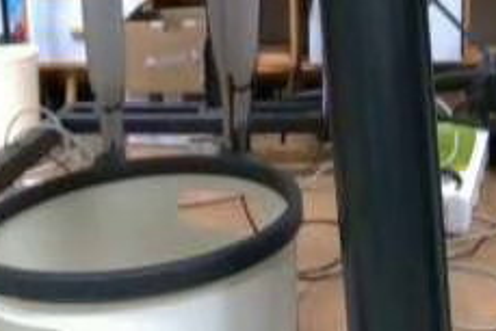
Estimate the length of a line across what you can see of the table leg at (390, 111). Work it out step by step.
Actual span ≈ 4.4 cm
Opposite edges: (331, 117), (430, 108)
Span in the image = sqrt((430 - 331)^2 + (117 - 108)^2) = 99 px
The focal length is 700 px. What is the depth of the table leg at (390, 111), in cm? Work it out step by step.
Depth = focal length * actual span / span in the image = 700 * 4.4 / 99 = 31.1 cm
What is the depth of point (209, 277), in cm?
37.5
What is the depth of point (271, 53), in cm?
236.4
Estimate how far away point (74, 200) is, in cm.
55.6
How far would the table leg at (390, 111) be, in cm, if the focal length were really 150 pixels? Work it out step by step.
Depth = focal length * actual span / span in the image = 150 * 4.4 / 99 = 6.7 cm
